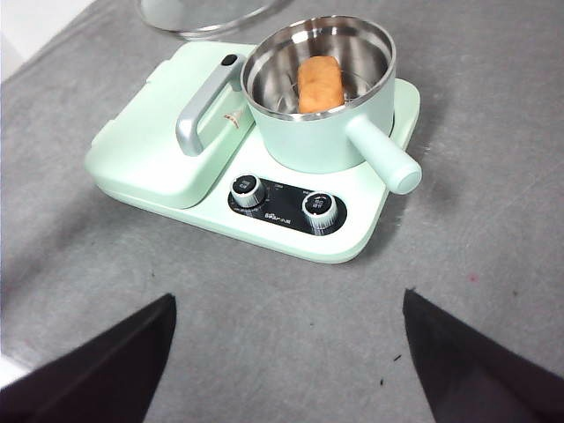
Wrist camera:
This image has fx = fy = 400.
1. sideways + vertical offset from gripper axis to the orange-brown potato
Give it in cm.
3.0 centimeters to the right, 4.5 centimeters up
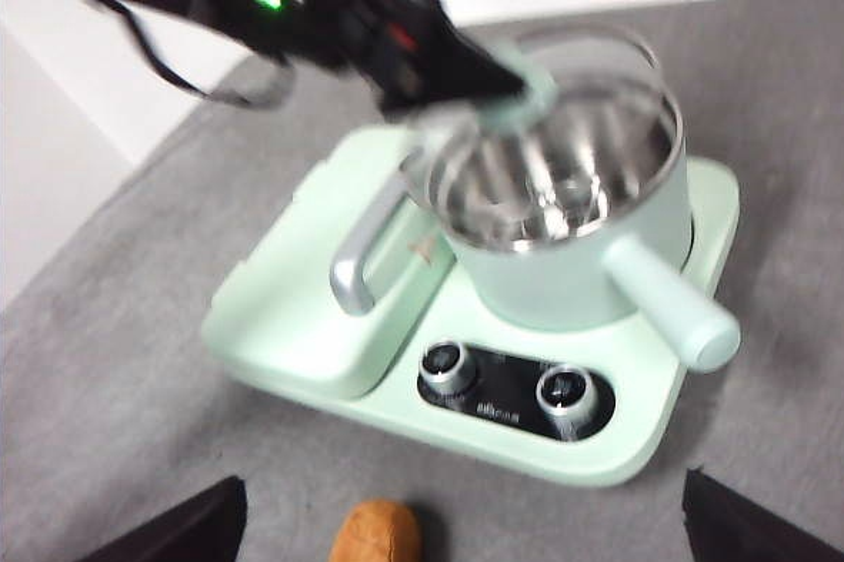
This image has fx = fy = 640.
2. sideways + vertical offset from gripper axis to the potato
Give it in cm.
5.2 centimeters to the left, 18.2 centimeters down
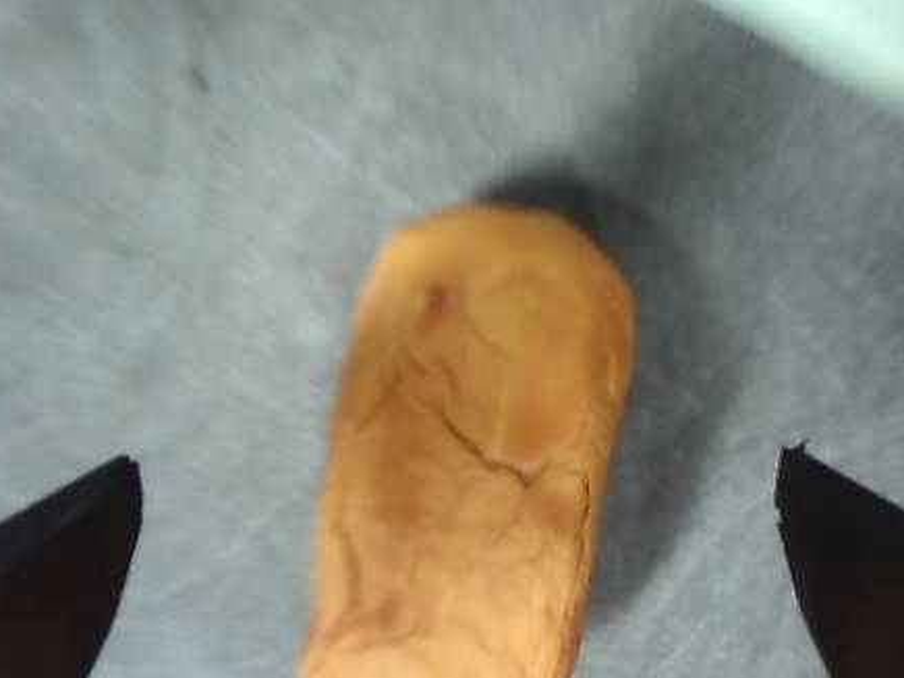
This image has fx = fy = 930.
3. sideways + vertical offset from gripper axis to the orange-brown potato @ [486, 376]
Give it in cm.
0.3 centimeters to the right, 0.6 centimeters up
